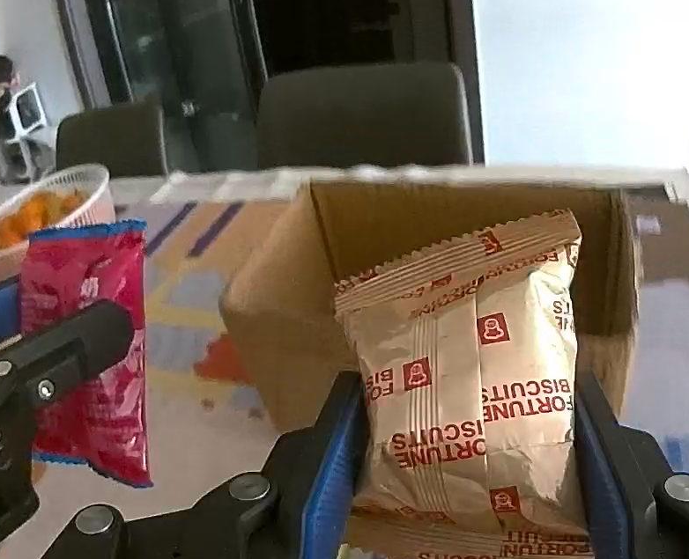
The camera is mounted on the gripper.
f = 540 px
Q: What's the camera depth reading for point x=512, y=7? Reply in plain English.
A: Roughly 119.4 centimetres.
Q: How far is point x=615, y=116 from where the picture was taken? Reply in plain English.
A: I'd estimate 126.8 centimetres.
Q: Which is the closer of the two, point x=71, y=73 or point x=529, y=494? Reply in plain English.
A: That would be point x=529, y=494.
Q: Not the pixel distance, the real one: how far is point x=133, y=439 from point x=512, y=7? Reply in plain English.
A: I get 135.7 centimetres.
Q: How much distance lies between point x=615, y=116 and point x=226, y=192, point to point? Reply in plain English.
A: My estimate is 105.1 centimetres.
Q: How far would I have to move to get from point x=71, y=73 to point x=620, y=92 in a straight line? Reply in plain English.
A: Somewhere around 196.8 centimetres.
